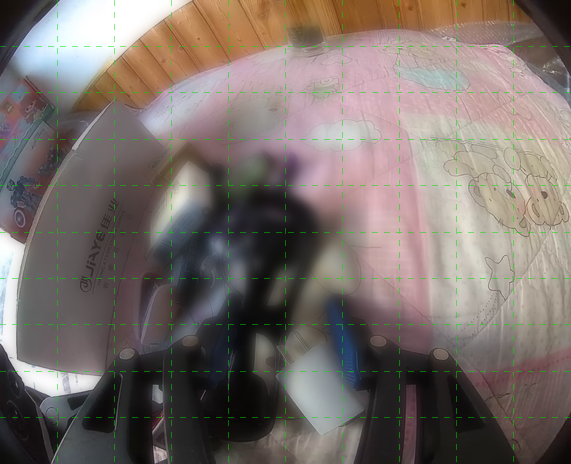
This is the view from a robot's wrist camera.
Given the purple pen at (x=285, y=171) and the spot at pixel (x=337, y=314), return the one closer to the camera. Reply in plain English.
The spot at pixel (x=337, y=314) is in front.
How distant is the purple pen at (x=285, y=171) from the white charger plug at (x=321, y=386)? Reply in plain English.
They're about 14.7 cm apart.
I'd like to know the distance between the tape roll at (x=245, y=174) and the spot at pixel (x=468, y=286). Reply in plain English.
Roughly 17.1 cm.
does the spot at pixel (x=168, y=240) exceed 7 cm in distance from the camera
yep
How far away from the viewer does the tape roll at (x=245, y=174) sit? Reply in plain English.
Depth: 16.2 cm.
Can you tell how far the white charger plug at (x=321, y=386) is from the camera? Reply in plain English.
Looks like 8.5 cm.
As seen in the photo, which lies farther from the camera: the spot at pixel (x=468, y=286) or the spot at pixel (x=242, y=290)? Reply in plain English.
The spot at pixel (x=242, y=290) is further.
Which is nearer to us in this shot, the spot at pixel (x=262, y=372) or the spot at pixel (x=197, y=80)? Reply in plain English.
The spot at pixel (x=262, y=372) sits closer.
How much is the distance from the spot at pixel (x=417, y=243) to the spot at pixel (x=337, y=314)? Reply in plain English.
Best guess: 6.9 cm.
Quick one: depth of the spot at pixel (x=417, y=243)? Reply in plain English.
About 11.7 cm from the camera.
